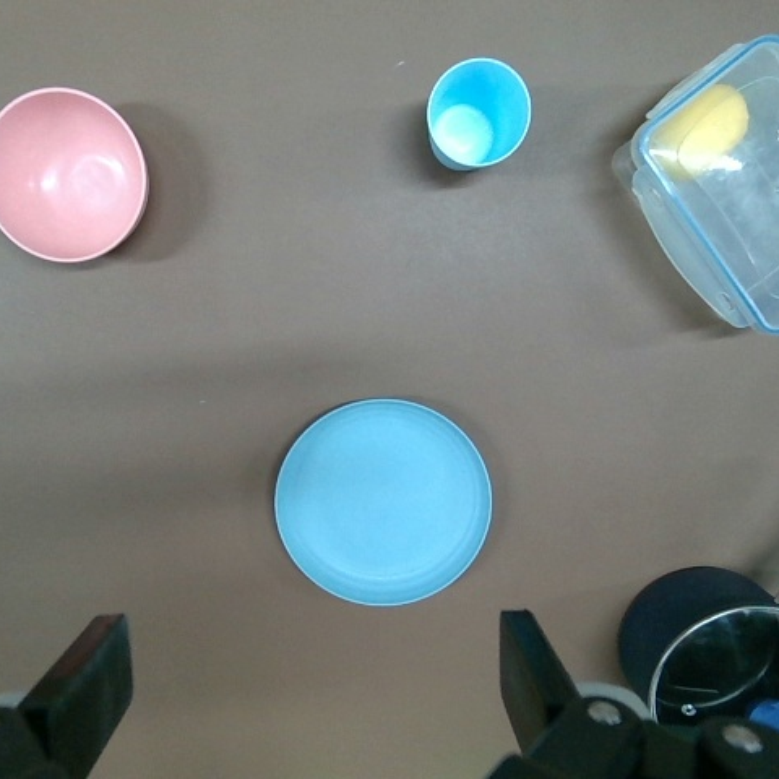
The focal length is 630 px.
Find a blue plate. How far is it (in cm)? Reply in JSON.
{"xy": [382, 486], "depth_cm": 59.4}
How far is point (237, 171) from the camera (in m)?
0.551
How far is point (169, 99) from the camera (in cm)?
54.1
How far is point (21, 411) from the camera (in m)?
0.590
